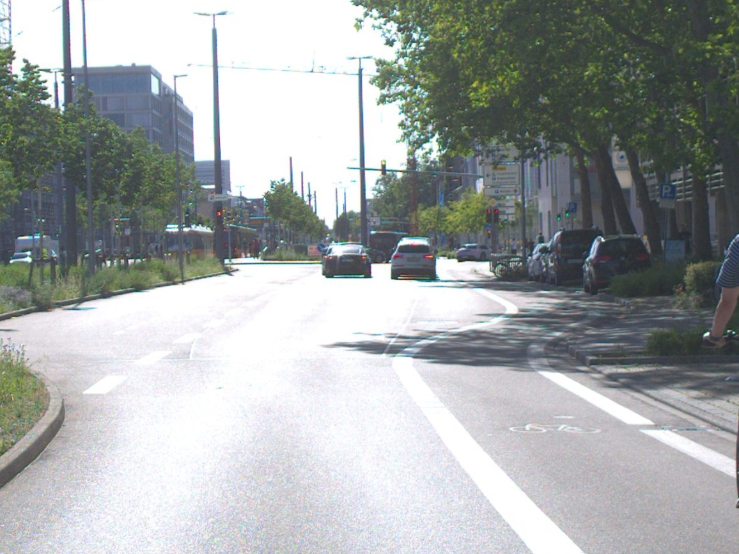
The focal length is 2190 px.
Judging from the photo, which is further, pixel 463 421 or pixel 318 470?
pixel 463 421

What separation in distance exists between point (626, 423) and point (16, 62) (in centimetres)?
2962

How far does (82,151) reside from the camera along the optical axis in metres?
68.1

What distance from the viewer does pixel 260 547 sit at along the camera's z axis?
11.3 m

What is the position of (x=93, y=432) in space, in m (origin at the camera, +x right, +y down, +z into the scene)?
(-2.29, 1.28, 18.10)

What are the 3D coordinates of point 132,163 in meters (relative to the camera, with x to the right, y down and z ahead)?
(-7.35, -3.51, 67.77)

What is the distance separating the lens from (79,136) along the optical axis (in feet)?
187

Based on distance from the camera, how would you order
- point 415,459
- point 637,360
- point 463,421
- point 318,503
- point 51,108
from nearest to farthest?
point 318,503 < point 415,459 < point 463,421 < point 637,360 < point 51,108

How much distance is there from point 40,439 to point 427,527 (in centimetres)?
516

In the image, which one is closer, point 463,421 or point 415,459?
point 415,459

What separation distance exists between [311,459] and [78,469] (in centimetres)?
180

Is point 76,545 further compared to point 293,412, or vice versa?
point 293,412

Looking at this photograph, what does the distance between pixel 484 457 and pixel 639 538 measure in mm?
4646

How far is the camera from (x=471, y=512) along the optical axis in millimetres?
12831

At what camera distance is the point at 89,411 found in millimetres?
20485

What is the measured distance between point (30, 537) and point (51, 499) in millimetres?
1955

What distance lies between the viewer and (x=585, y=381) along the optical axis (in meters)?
25.2

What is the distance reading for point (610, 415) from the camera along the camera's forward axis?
20.2 m

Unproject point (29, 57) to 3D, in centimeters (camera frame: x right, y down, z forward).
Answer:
(-731, -470, 4687)

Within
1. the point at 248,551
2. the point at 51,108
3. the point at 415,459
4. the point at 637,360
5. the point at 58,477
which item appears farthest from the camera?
the point at 51,108

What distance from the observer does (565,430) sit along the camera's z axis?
61.4 feet

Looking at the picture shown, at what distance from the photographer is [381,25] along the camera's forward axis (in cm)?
4839

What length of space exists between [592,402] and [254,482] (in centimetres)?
807
